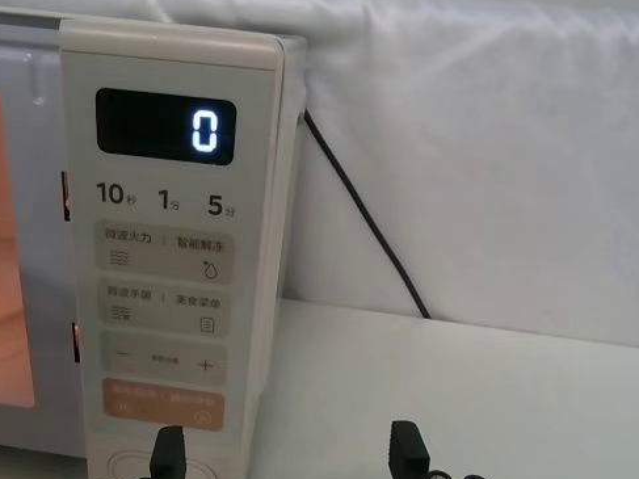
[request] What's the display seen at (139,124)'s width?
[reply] around 2.3cm
